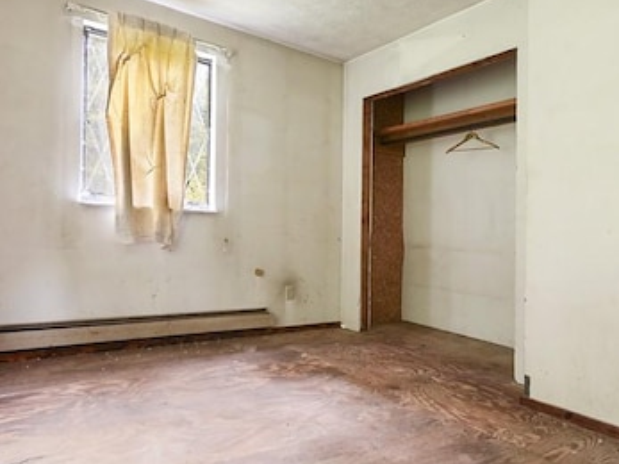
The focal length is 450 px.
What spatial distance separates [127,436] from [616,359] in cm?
221

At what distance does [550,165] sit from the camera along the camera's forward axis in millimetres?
2221

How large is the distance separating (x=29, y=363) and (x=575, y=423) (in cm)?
331

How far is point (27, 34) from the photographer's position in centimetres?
332

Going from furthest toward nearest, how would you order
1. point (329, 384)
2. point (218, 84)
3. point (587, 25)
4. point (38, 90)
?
point (218, 84) → point (38, 90) → point (329, 384) → point (587, 25)

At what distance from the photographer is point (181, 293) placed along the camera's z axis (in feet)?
12.7

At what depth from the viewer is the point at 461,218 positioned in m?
4.02

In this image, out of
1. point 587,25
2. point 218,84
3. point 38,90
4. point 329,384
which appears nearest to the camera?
point 587,25

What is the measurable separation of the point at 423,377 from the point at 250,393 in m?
1.06

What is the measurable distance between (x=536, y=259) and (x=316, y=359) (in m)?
1.75

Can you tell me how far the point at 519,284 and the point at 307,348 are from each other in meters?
1.76

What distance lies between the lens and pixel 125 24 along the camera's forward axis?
351 centimetres

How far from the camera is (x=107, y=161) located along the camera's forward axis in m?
3.60

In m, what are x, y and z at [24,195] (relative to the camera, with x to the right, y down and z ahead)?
(-1.82, -0.25, 3.34)

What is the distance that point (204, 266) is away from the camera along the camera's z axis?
13.0ft

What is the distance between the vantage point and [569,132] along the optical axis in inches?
83.5

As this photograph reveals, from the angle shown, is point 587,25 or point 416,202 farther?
point 416,202

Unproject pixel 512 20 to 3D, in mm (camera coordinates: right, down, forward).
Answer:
(1376, -1429, 2827)

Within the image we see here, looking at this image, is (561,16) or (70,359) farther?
(70,359)

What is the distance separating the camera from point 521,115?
2.57 m

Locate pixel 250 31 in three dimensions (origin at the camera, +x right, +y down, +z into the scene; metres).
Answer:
(-0.47, -1.74, 4.02)

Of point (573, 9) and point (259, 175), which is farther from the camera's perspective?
point (259, 175)

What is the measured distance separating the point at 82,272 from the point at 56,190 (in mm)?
591
